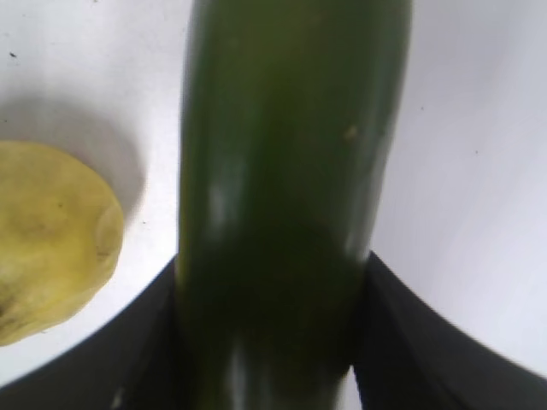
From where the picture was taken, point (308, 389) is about 4 inches away.
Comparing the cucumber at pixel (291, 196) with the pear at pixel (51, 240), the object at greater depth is the pear.
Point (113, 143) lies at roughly 7 inches from the camera.
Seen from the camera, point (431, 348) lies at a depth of 3 inches.
